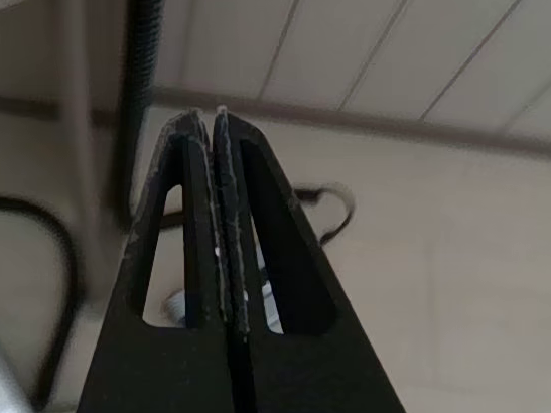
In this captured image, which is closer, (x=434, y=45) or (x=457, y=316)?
(x=434, y=45)

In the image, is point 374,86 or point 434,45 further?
point 374,86

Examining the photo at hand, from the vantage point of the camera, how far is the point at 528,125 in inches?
38.41

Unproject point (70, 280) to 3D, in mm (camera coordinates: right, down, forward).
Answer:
(-279, 102, 864)

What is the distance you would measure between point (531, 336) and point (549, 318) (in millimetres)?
39

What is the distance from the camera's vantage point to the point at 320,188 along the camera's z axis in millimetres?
968

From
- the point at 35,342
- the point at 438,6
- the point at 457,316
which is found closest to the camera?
the point at 438,6

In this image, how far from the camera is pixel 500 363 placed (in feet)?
3.07

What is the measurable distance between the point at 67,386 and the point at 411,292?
0.48m

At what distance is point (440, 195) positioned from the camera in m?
1.00

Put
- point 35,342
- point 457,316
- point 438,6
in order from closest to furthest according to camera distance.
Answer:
point 438,6 → point 35,342 → point 457,316

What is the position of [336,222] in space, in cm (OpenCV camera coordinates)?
(8.5, 2.1, 96.2)

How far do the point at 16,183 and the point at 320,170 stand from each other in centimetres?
45.0

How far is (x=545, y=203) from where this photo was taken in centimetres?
102.9

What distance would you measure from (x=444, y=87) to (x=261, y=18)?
27.4 centimetres

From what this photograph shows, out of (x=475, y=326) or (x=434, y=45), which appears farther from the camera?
(x=475, y=326)

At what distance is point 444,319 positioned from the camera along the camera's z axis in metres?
0.94

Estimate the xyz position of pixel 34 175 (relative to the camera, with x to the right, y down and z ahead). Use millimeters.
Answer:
(-357, -44, 925)

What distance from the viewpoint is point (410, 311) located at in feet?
3.08

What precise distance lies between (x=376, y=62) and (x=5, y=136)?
1.799ft

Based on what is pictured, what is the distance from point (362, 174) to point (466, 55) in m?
0.24

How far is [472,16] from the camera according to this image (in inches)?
29.46

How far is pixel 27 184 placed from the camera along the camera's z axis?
3.002 ft
